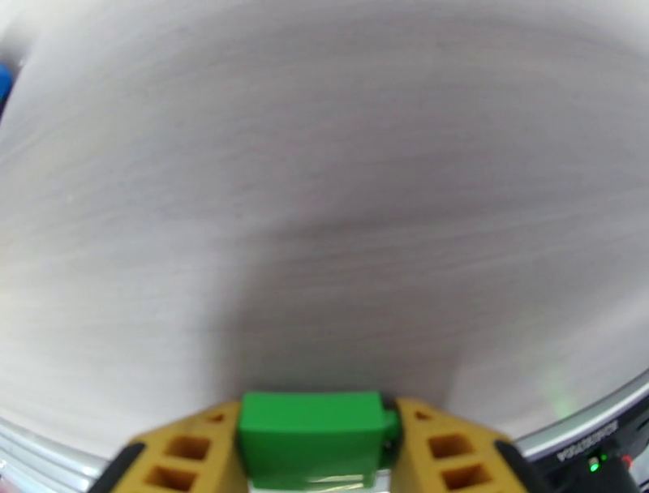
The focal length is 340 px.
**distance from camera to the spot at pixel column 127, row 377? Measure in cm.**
It's roughly 9.4 cm from the lens.

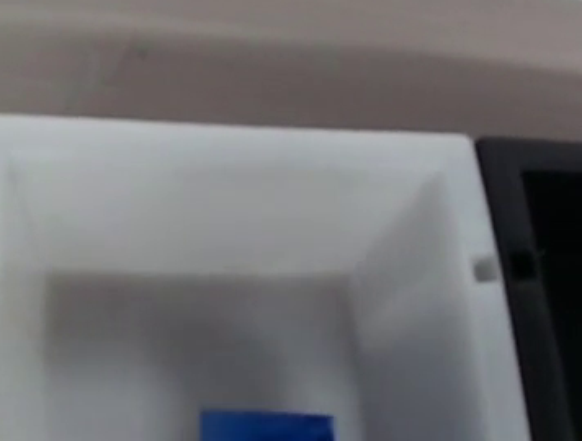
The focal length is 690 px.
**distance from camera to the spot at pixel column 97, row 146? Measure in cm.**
It's roughly 14.4 cm from the lens.

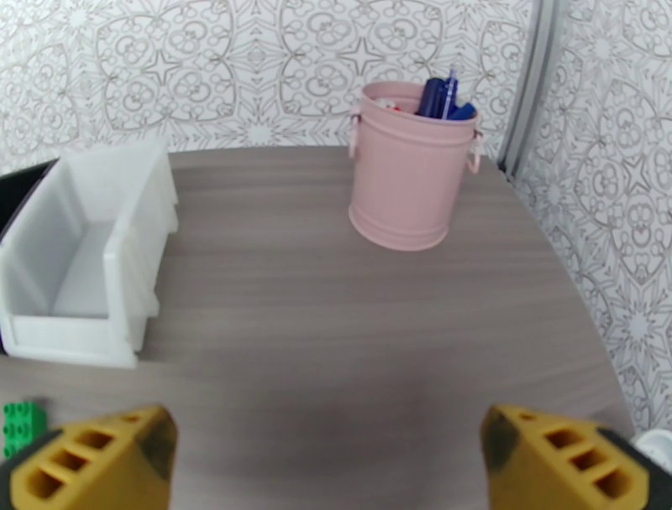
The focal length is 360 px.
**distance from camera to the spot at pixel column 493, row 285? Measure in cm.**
It's roughly 26.3 cm from the lens.

